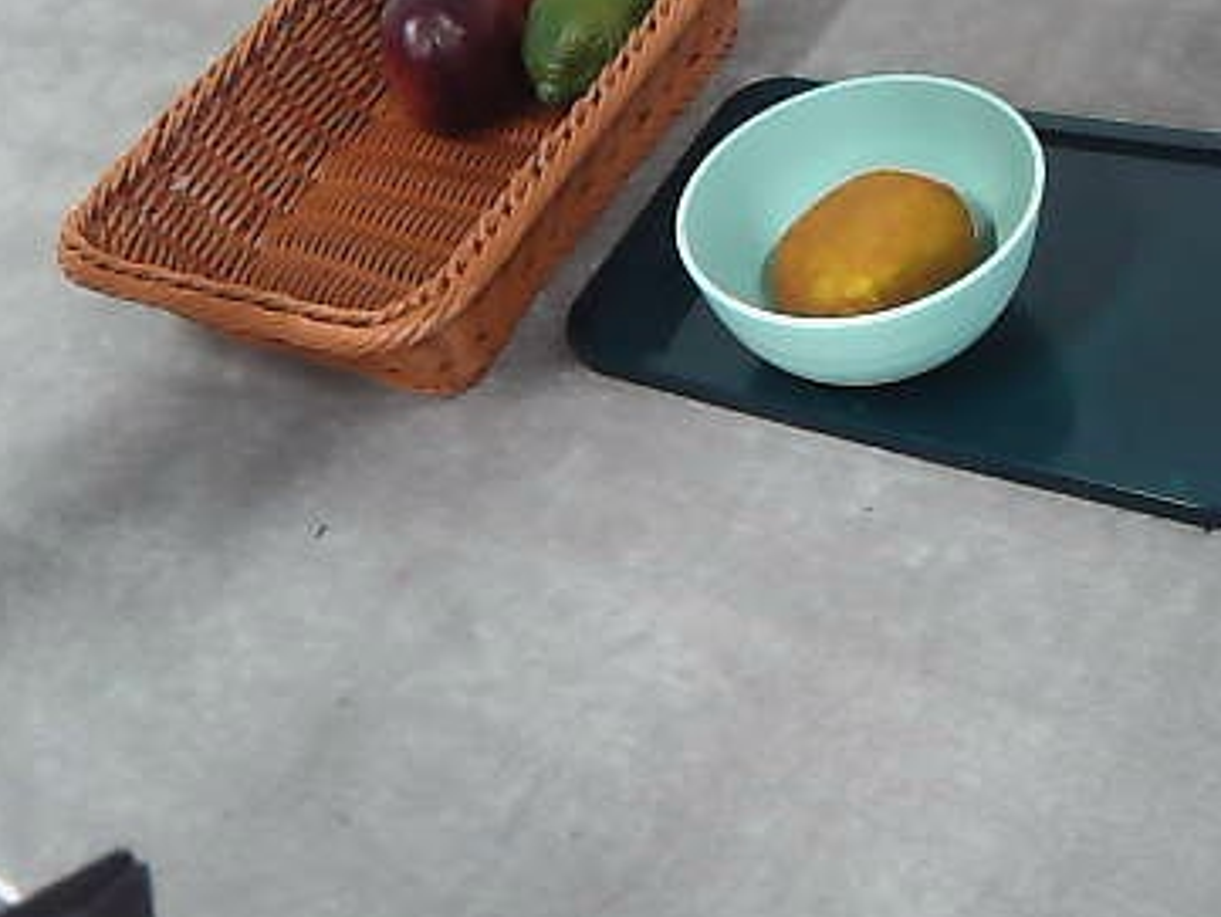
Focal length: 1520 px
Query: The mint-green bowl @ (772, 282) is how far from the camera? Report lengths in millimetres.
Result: 521 mm
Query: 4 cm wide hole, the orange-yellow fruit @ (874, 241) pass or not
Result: no
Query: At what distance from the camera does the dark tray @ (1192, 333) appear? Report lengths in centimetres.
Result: 49.5 cm
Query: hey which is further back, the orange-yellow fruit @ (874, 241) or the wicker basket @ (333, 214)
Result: the wicker basket
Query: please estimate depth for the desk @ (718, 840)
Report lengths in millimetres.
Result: 429 mm
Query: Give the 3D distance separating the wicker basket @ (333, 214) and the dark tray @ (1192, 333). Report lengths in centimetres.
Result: 35.0 cm
